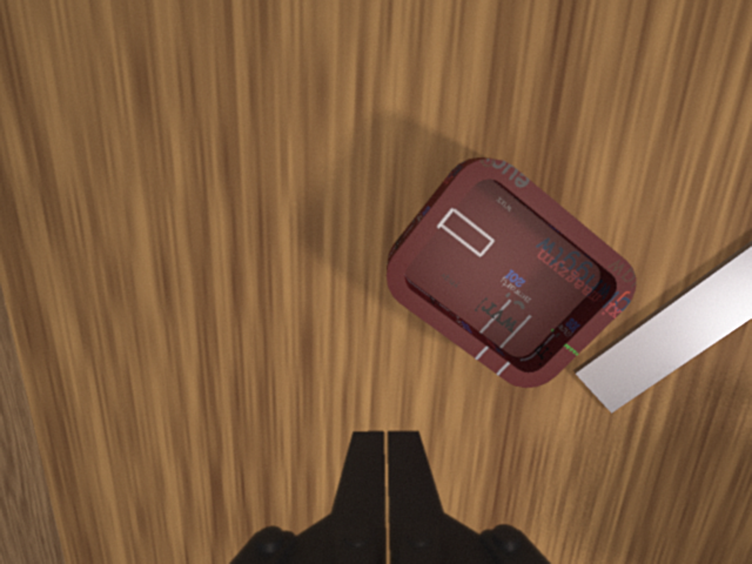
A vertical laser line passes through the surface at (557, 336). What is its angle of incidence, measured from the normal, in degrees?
89
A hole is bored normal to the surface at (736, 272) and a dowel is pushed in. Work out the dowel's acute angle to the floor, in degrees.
90
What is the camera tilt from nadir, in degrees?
17
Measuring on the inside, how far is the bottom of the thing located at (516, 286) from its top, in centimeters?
1.4
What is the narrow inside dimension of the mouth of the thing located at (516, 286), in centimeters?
5.2
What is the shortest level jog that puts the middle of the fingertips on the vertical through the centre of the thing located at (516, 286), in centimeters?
5.8
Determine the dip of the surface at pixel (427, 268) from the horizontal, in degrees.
0
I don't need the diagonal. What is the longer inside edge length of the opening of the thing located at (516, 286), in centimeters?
7.1
